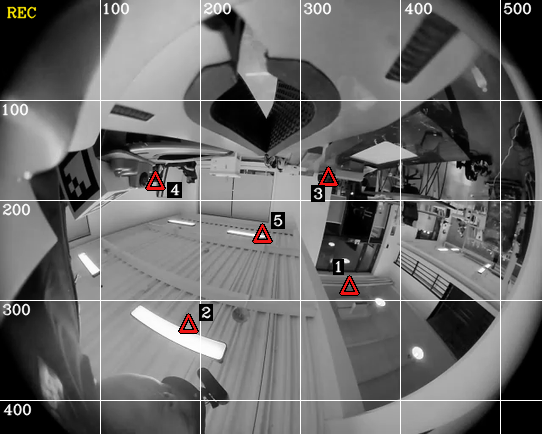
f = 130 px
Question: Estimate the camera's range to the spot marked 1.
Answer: approximately 501cm

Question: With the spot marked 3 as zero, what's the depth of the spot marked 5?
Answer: approximately 81cm

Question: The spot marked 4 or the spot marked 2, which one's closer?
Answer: the spot marked 2

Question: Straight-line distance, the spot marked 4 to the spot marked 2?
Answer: approximately 451cm

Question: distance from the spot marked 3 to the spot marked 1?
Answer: approximately 502cm

